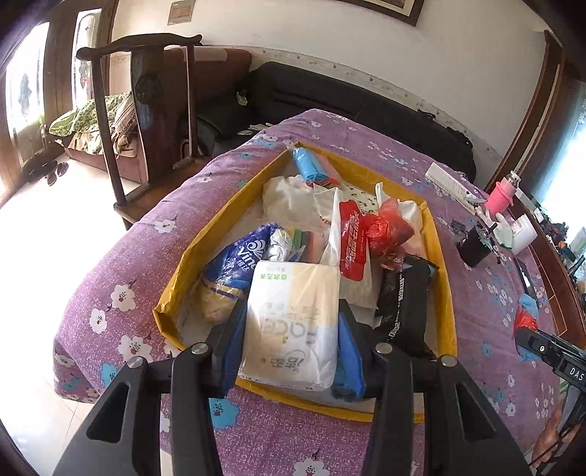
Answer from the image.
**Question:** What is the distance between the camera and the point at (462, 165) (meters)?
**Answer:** 1.274 m.

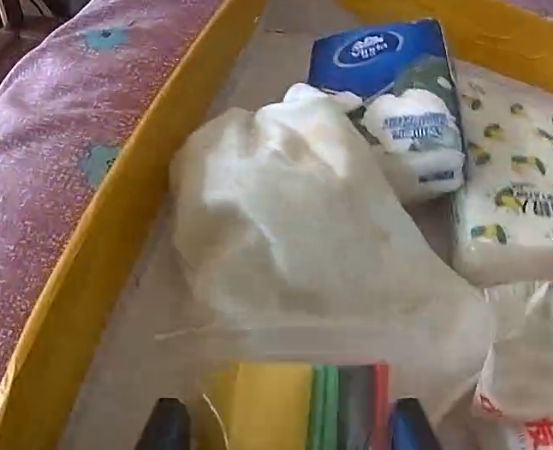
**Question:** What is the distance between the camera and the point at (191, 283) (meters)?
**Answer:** 0.141 m.

